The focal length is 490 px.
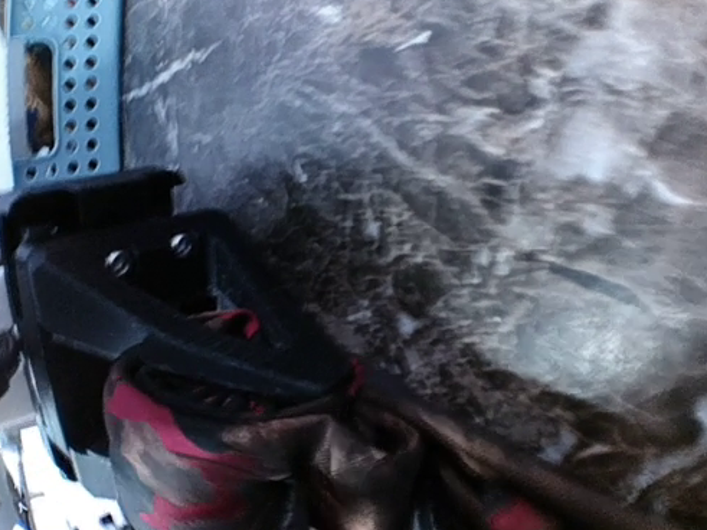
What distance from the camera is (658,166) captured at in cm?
5.3

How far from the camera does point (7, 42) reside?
0.794ft

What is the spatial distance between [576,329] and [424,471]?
0.04 m

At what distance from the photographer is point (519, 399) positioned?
0.255 ft

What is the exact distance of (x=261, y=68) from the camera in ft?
0.43

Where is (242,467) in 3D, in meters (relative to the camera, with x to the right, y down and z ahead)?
(-0.020, 0.036, 0.082)

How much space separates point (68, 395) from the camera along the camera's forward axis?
120mm

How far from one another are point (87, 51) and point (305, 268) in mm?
275

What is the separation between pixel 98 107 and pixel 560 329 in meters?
0.34

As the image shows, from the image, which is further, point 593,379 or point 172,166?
point 172,166

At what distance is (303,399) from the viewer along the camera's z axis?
0.09 meters

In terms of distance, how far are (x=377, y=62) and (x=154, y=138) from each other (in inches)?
7.42

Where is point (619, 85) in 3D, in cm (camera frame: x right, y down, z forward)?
(3.5, -2.3, 5.5)

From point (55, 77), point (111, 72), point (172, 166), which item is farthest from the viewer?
point (111, 72)

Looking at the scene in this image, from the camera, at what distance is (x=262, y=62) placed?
0.13 meters

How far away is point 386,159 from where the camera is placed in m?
0.10

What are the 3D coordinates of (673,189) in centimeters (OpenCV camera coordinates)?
(3.9, -0.9, 5.2)

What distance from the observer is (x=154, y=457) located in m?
0.08

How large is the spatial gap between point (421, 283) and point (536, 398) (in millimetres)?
31

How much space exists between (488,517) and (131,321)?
0.262ft

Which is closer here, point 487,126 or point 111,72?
point 487,126

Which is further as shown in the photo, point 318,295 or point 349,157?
point 318,295

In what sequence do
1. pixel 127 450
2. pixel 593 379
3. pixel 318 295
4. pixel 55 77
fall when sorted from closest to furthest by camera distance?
pixel 593 379, pixel 127 450, pixel 318 295, pixel 55 77
